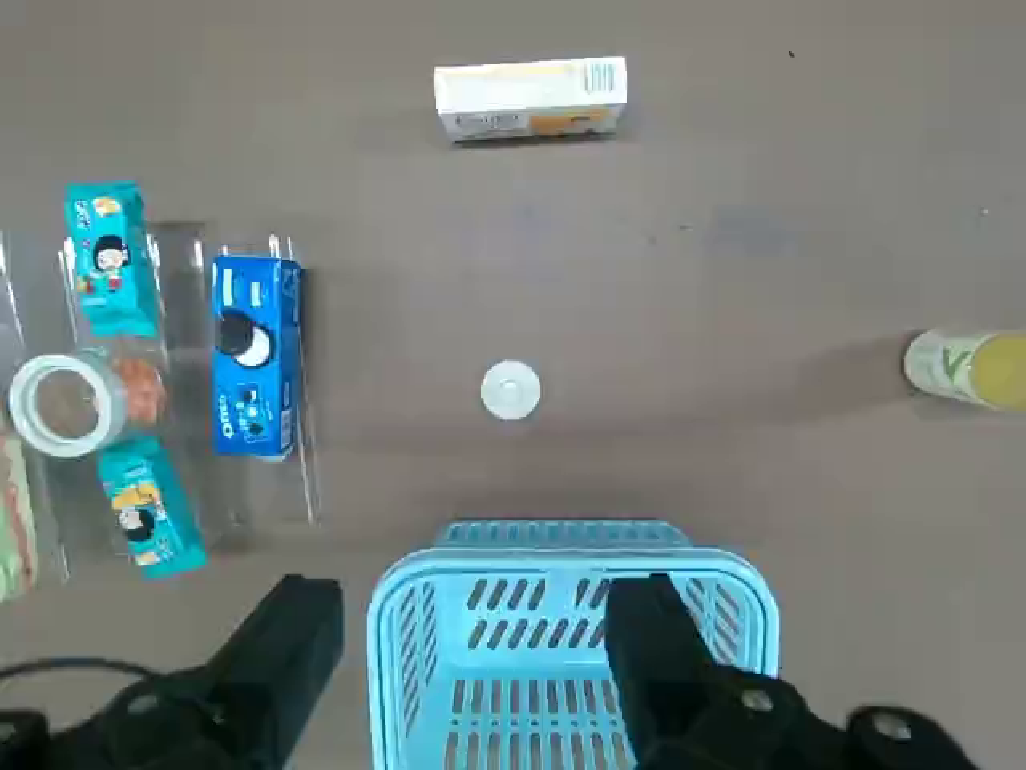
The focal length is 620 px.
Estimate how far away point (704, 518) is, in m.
0.65
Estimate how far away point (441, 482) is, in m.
0.65
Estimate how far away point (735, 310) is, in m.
0.62
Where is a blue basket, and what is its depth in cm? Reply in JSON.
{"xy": [573, 650], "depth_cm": 66.8}
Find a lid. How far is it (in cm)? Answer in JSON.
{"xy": [513, 390], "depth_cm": 63.0}
